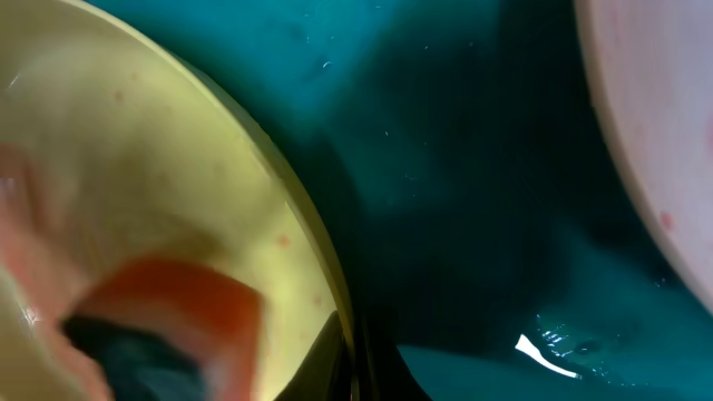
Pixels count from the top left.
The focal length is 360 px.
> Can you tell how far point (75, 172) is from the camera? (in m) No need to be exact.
0.12m
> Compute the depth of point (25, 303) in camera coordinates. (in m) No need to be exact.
0.15m
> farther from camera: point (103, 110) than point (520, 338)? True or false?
true
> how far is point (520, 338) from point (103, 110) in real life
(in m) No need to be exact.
0.13m
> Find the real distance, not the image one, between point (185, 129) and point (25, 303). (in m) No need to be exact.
0.12m
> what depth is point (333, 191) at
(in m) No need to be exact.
0.09m
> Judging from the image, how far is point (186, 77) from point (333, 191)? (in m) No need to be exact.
0.05m
